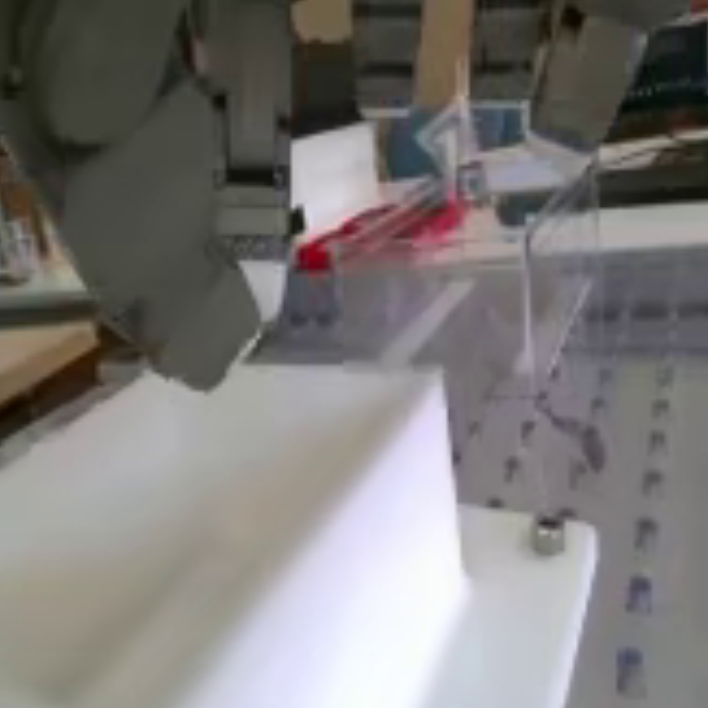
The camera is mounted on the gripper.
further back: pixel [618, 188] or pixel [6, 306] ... pixel [6, 306]
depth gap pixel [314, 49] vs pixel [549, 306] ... 98.9 centimetres
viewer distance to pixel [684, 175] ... 84.9 centimetres
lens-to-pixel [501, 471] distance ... 23.2 centimetres
